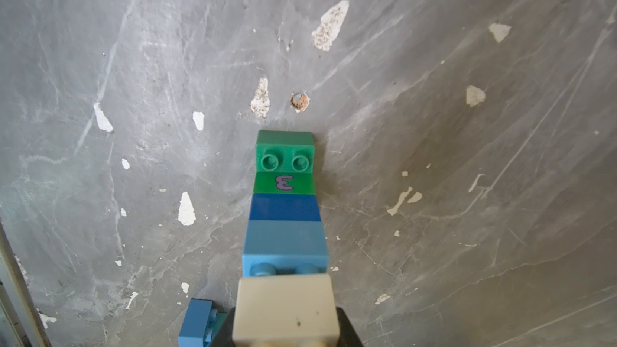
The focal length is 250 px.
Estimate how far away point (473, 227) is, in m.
0.178
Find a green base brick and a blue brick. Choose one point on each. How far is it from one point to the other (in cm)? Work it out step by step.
Green base brick: at (270, 182), depth: about 12.3 cm
Blue brick: at (285, 244), depth: about 9.3 cm
Difference in the image plane: about 2.2 cm
Depth difference = 12.3 - 9.3 = 3.0 cm
Distance = sqrt(difference in the image plane^2 + depth difference^2) = sqrt(2.2^2 + 3.0^2) = 3.7 cm
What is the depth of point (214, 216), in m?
0.173
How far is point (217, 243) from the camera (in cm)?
18.5
